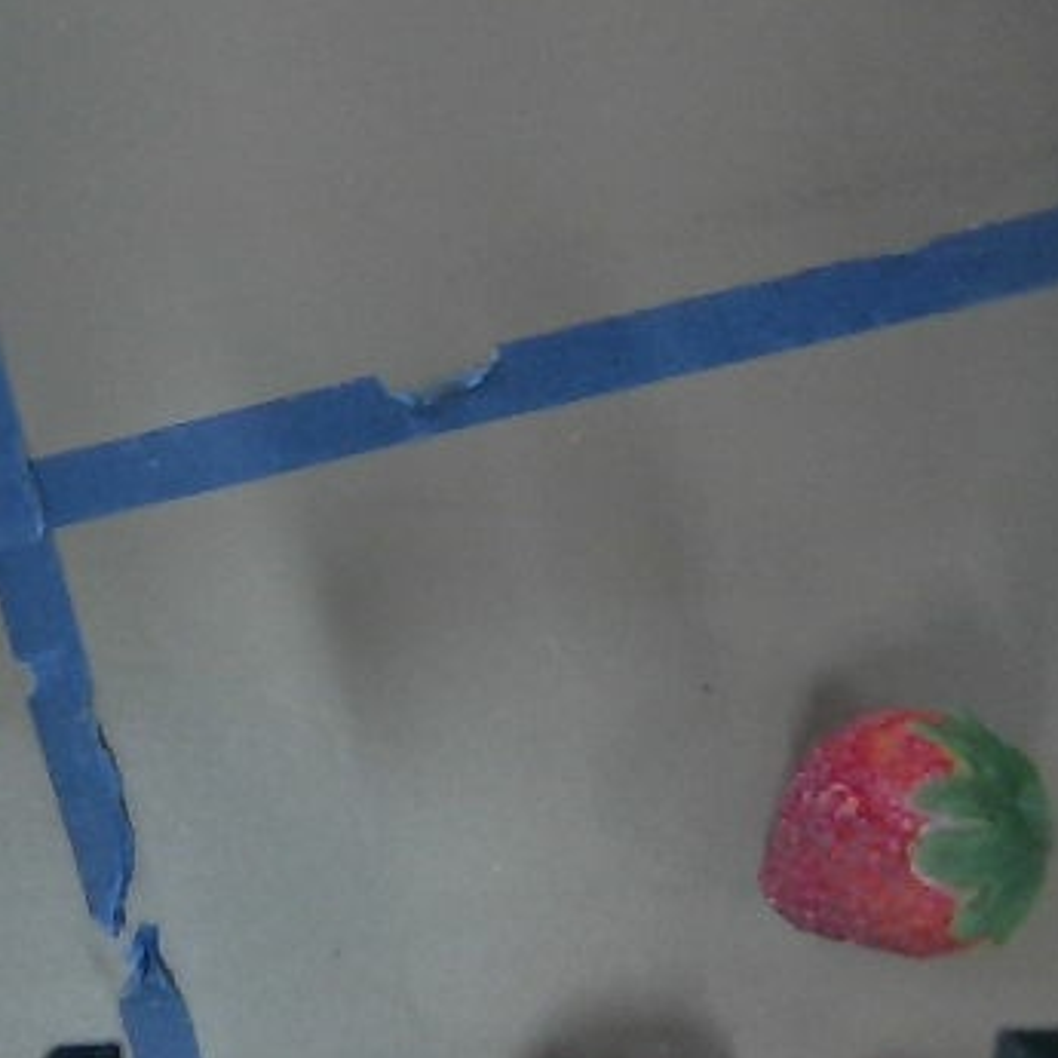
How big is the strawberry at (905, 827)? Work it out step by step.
Real size ≈ 3.1 cm
Edges: (783, 800), (1043, 859)
Size in pixels = sqrt((1043 - 783)^2 + (859 - 800)^2) = 267 px
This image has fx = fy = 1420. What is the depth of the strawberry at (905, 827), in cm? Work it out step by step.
Distance from the camera = focal length * real size / size in pixels = 1420 * 3.1 / 267 = 16.5 cm
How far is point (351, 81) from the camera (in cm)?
18.5
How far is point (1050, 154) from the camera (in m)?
0.185
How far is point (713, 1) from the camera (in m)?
0.182
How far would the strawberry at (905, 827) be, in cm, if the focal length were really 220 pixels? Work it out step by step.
Distance from the camera = focal length * real size / size in pixels = 220 * 3.1 / 267 = 2.6 cm
